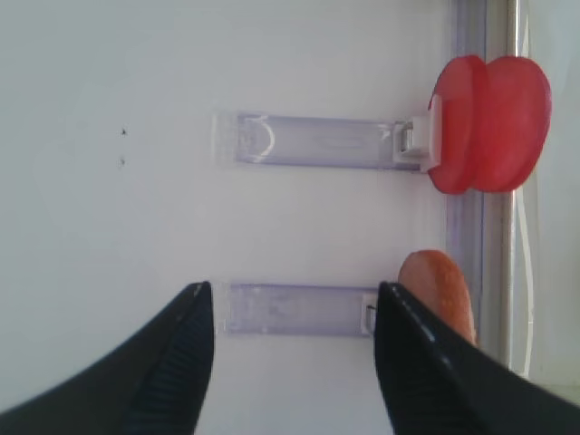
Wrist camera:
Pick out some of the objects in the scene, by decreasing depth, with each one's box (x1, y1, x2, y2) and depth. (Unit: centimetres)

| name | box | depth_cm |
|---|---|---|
| clear plastic strip | [221, 112, 420, 170] | 31.1 |
| clear plastic strip | [226, 284, 378, 337] | 30.4 |
| red plastic knob | [429, 56, 551, 194] | 24.3 |

